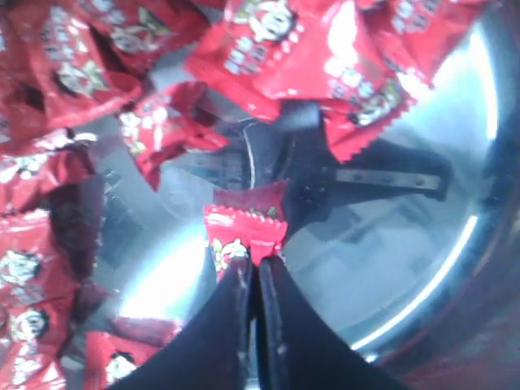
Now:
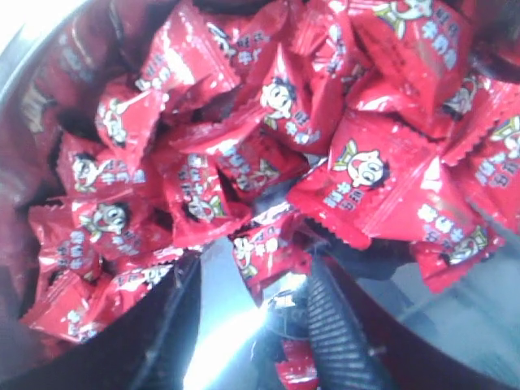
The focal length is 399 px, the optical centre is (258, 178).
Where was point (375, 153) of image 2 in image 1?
[283, 1]
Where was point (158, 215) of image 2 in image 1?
[30, 94]
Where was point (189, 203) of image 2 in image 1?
[59, 71]
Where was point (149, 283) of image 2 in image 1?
[23, 171]
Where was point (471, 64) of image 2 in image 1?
out of view
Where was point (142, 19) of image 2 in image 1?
out of view
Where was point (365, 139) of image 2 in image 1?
out of view
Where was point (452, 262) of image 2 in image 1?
[360, 123]
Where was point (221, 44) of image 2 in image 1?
out of view
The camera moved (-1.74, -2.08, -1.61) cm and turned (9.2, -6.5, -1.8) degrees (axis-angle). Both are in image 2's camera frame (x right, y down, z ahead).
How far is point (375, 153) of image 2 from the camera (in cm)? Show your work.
In image 1: (283, 1)
Lens distortion: small
Corrected for the turn = (283, 1) rotated by (-9.2, 6.5, 1.8) degrees = (331, 73)
Shift in y = 73 − 153 = -80 px
Pixels from centre = 73 − 178 = -105 px
Depth = (focal length × move down − pixels from centre × move ahead) / shift = (399 × (-2.08) − (-105) × (-1.61)) / (-80) = (-829.92 − 169.05) / (-80) = -998.97 / (-80) = 12.5 cm
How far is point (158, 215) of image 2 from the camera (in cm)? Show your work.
In image 1: (30, 94)
Lens distortion: small
Corrected for the turn = (30, 94) rotated by (-9.2, 6.5, 1.8) degrees = (92, 156)
Shift in x = 92 − 158 = -66 px
Pixels from centre = 92 − 258 = -166 px
Depth = (focal length × move right − pixels from centre × move ahead) / shift = (399 × (-1.74) − (-166) × (-1.61)) / (-66) = (-694.26 − 267.26) / (-66) = -961.52 / (-66) = 14.6 cm
